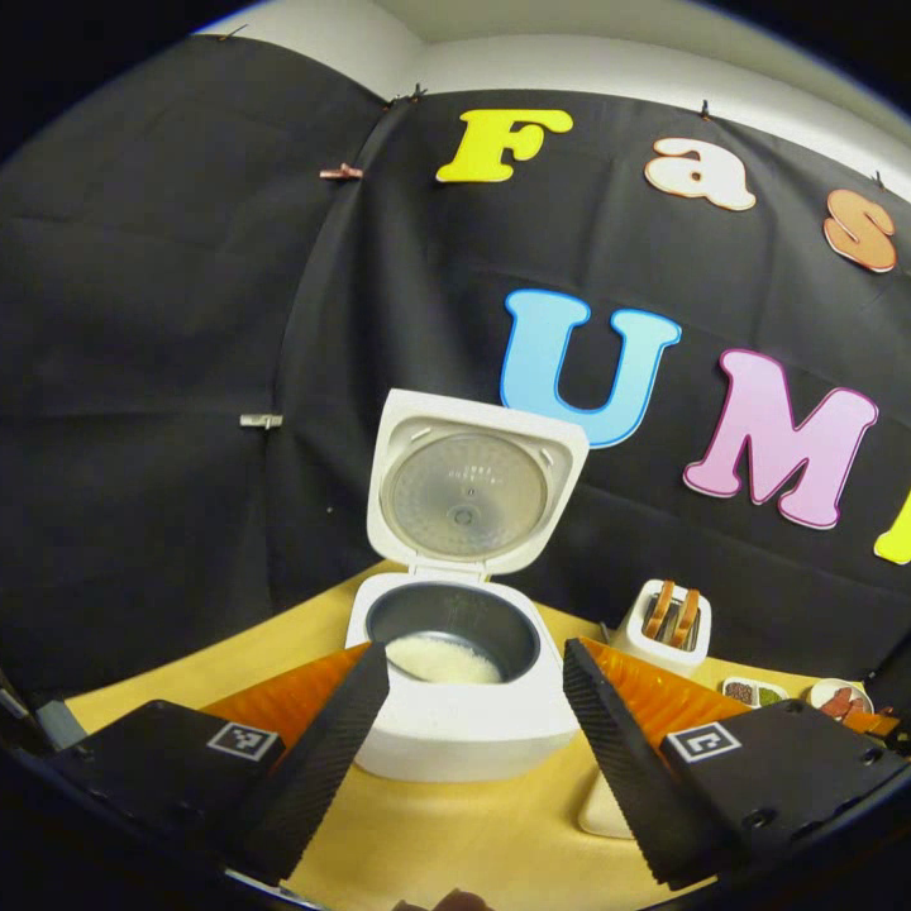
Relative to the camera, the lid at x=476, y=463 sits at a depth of 46.5 cm.
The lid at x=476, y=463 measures 24.0 cm across.
